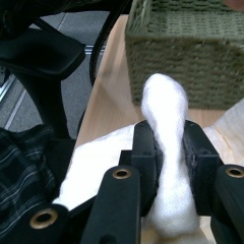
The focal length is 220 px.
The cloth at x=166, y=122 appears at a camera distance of 9 cm.
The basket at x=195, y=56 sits 25 cm from the camera.
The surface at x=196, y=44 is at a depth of 24 cm.
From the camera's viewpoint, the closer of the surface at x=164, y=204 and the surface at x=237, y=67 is the surface at x=164, y=204.
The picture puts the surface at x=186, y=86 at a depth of 29 cm.
